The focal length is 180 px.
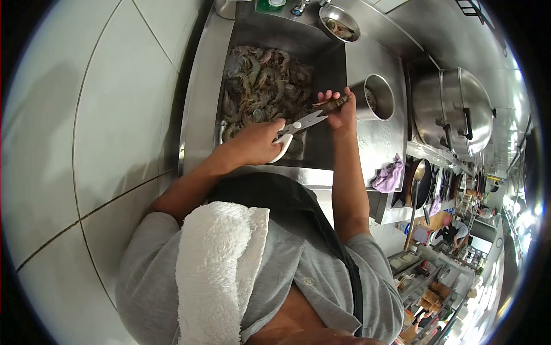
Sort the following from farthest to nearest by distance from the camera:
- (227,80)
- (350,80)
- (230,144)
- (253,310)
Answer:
(227,80) > (350,80) > (230,144) > (253,310)

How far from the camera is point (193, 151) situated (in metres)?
0.426

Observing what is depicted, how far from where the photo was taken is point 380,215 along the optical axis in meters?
0.767

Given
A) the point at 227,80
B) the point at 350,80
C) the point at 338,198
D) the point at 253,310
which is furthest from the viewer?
the point at 227,80

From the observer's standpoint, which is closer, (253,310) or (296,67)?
(253,310)

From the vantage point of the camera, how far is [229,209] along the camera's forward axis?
0.591 feet

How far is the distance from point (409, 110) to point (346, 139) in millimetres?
569

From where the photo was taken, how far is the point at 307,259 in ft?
0.634

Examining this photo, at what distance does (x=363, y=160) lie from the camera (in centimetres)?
56.4

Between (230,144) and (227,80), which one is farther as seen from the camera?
(227,80)

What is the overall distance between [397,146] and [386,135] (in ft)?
0.288

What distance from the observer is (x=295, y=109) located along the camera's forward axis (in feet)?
2.462

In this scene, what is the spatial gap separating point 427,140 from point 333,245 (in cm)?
82.6

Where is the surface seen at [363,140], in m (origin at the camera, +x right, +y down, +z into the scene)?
(0.335, -0.117, 0.551)

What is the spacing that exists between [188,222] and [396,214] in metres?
1.015

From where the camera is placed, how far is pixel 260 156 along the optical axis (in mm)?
322

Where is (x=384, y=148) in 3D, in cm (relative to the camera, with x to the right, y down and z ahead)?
(45.9, -9.9, 58.4)

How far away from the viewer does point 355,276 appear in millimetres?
190

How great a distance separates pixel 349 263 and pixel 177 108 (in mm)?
588

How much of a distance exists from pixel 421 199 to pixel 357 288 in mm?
965

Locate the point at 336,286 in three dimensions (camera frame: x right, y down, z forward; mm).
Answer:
(81, 132, 165)

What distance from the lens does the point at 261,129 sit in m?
0.325
